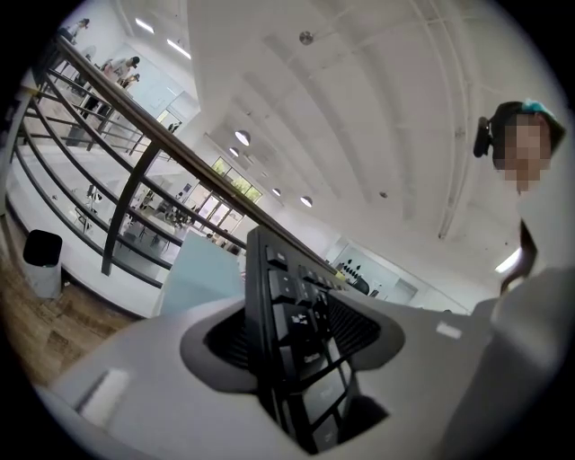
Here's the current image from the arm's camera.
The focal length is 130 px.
- From the camera, how far is pixel (x=351, y=195)?
- 4.44 m
- Does pixel (x=345, y=203) fall at a range of less than 10 m from the camera? True or false?
- True
- Along the viewing direction, how far away is pixel (x=260, y=121)?
- 3.93 m
- i need the depth for pixel (x=320, y=119)
- 2.78 m
- I want to know how far pixel (x=290, y=126) is from pixel (x=351, y=195).
- 3.04 m
